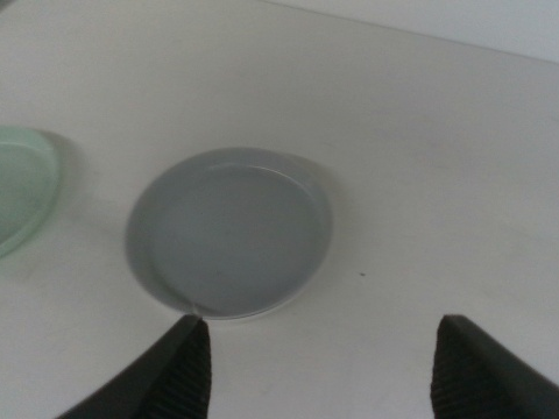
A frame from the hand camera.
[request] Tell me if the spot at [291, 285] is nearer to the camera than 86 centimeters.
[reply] yes
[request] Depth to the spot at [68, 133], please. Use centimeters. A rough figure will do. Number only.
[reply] 60
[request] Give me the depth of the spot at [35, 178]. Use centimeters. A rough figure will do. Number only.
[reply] 56
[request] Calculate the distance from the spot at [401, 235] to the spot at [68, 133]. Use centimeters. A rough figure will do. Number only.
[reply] 39
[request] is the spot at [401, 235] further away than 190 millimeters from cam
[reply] yes
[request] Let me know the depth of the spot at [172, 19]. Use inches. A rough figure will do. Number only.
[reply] 28
